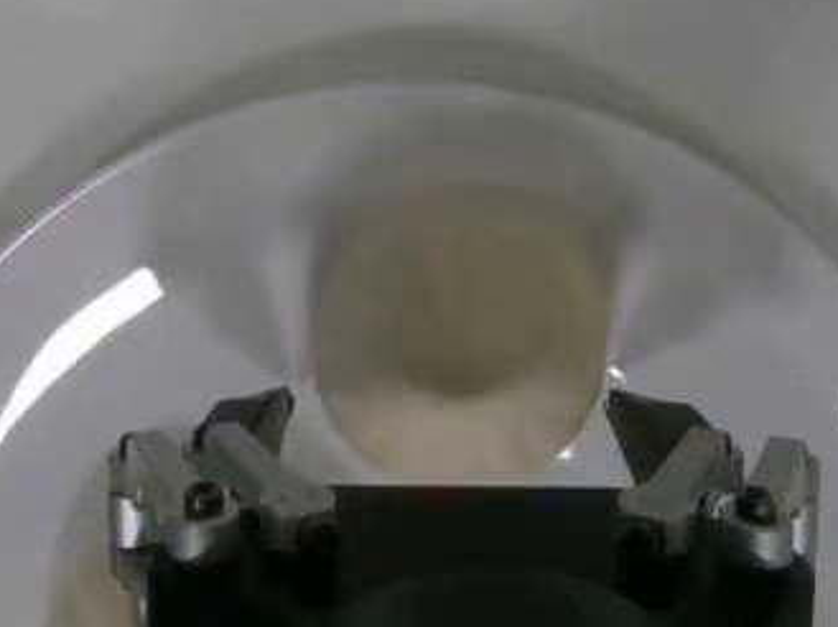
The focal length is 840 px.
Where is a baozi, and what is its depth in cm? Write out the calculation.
Location: (454, 312)
Opposite edges: (312, 332), (607, 332)
Size in the image = 607 − 312 = 295 px
True size ≈ 8.4 cm
Depth = focal length × true size / size in the image = 840 × 8.4 / 295 = 23.9 cm
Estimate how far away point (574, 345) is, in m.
0.235
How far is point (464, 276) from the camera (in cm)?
23.3
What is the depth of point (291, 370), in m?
0.244
